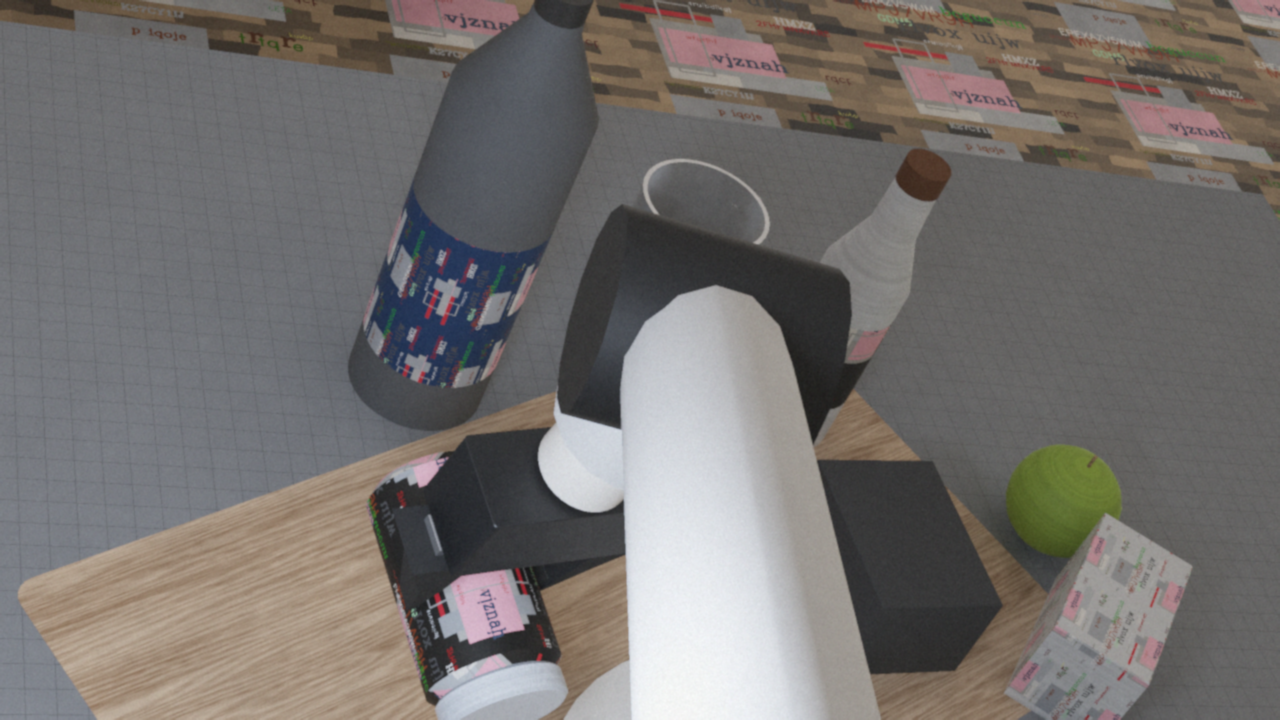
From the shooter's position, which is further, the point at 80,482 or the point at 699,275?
the point at 80,482

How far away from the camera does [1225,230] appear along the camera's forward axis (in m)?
1.797

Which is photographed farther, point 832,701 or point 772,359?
point 772,359

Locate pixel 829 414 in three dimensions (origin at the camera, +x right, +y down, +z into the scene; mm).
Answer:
(126, 36, 1385)

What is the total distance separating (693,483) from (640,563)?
3.2cm

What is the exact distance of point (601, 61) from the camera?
274.1 cm

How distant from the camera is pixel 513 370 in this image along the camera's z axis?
1.361 m

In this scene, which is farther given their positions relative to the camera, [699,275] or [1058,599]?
[1058,599]

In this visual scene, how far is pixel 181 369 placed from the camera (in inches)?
49.60

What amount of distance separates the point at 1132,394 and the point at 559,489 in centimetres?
79.1

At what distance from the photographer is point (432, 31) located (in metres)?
2.657

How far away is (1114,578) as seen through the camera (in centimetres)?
131.1

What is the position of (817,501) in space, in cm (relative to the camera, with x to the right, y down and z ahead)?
(5.6, 4.4, 65.1)

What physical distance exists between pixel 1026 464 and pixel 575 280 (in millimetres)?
334

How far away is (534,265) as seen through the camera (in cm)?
122.7

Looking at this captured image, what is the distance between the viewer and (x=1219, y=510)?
1516mm

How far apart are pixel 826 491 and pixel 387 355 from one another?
0.283 m
